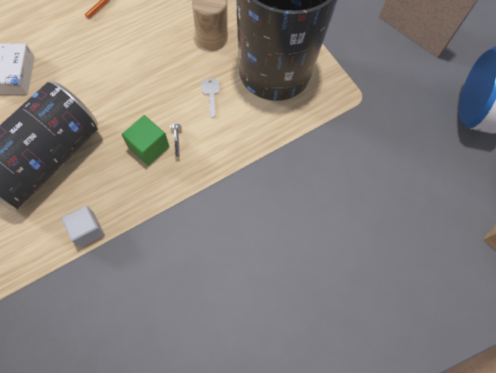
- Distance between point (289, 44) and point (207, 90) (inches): 4.9 in
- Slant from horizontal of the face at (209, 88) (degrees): 1 deg
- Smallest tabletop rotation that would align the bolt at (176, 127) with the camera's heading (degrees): 10 deg
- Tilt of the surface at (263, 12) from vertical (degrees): 1 deg
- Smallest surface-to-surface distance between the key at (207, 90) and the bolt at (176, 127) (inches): 1.4 in
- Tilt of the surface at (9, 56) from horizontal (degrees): 0 deg
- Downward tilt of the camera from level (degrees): 68 deg
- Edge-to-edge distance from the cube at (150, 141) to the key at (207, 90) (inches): 2.3 in
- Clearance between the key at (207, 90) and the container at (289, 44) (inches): 1.0 in
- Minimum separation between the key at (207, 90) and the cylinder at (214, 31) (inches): 1.7 in
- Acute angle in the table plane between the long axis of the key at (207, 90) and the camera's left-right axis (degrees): 85 deg
